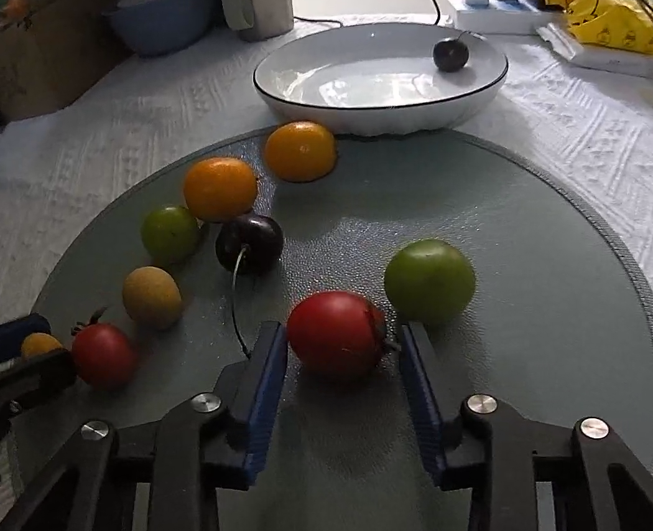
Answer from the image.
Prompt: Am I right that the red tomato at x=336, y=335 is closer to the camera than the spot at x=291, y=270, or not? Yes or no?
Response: yes

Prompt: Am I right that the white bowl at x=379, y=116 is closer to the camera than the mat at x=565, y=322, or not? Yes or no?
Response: no

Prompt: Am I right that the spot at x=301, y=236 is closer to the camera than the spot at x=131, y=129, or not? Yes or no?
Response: yes

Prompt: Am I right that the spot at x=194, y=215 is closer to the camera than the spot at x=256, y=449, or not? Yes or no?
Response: no

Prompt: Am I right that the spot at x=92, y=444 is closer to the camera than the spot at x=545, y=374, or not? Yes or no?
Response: yes

